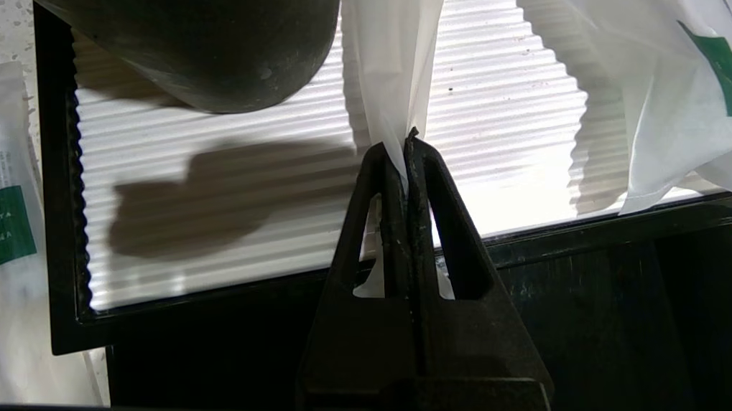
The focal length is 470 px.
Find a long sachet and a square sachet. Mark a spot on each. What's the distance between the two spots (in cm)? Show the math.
Long sachet: at (394, 22), depth: about 12.7 cm
Square sachet: at (677, 71), depth: about 11.2 cm
Gap in the image plane: about 7.0 cm
Depth gap = 12.7 - 11.2 = 1.5 cm
Distance = sqrt(gap in the image plane^2 + depth gap^2) = sqrt(7.0^2 + 1.5^2) = 7.2 cm
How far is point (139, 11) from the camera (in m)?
0.071
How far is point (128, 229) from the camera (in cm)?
12.7
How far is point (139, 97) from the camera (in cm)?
13.4
